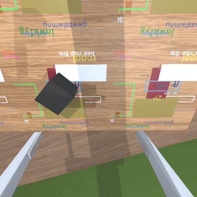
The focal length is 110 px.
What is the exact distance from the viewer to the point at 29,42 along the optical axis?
13.4cm

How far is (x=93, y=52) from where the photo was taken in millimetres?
145

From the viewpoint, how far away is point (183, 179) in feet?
1.424

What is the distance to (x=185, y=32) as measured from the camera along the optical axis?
0.140 m

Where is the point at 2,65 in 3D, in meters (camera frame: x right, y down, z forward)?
(-0.143, -0.050, 0.146)

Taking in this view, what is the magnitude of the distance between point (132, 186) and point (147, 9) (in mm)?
584

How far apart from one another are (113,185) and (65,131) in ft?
1.437

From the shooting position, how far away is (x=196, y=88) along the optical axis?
0.181m

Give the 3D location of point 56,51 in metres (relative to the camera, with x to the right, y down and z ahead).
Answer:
(-0.060, -0.067, 0.142)

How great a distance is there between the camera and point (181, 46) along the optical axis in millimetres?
148

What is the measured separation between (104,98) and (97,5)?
128mm

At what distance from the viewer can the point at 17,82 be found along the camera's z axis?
16.0cm

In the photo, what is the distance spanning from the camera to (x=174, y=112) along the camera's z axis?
0.661 feet

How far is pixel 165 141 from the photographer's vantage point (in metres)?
0.237

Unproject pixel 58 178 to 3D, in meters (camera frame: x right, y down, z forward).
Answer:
(-0.224, 0.431, 0.613)

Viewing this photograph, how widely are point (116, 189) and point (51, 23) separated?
60.6cm
